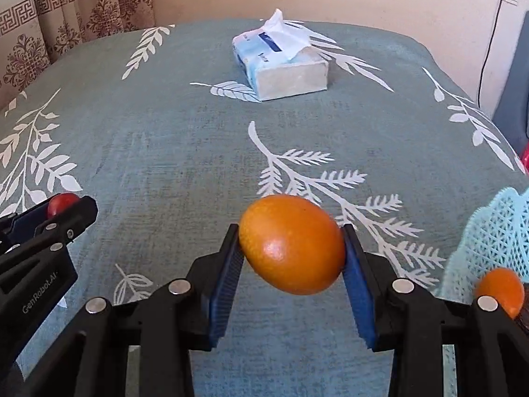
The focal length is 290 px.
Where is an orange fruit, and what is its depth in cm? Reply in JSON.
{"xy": [290, 241], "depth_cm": 9.7}
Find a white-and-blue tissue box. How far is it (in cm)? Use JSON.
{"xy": [277, 57], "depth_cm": 32.3}
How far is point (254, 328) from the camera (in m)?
0.159
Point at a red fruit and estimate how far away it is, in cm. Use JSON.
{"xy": [58, 203], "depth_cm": 14.2}
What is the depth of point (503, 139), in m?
0.292
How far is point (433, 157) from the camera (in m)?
0.275
